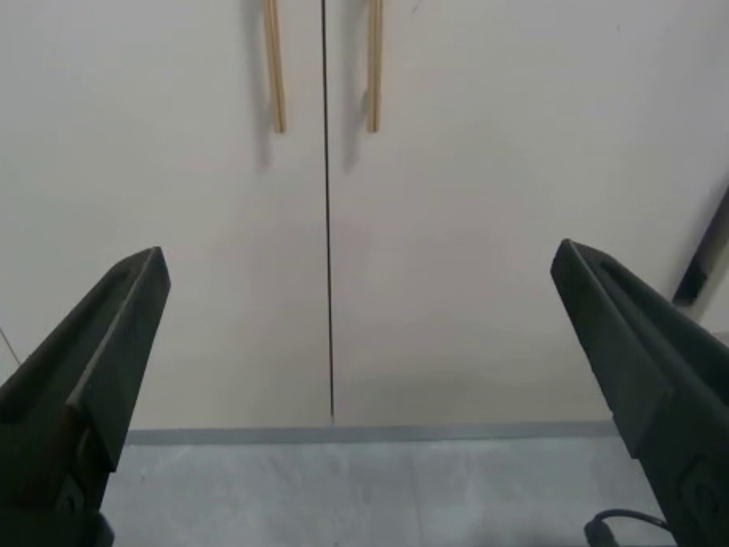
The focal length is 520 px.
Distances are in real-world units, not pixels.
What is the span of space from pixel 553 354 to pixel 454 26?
384 millimetres

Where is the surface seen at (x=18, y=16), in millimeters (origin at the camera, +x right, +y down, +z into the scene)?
(-250, -185, 362)

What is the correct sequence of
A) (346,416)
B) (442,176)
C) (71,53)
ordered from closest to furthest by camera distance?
1. (71,53)
2. (442,176)
3. (346,416)

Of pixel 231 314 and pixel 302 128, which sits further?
pixel 231 314

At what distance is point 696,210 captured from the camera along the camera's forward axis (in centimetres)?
51.4

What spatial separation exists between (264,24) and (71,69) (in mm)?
153

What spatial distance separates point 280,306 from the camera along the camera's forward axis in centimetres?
54.0

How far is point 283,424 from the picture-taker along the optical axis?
656 mm

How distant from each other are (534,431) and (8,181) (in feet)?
2.43

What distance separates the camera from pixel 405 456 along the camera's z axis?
0.77 m

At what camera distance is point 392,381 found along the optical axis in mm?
624

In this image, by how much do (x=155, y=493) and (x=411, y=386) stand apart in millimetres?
400

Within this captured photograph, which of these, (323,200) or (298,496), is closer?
(323,200)

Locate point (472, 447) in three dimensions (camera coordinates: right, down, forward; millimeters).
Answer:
(160, 259, 792)

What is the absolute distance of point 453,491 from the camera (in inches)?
29.06

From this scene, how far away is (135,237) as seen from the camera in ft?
1.57

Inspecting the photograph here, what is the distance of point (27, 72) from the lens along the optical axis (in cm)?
38.5

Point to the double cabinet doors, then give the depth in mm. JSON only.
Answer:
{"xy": [454, 229], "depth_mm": 503}
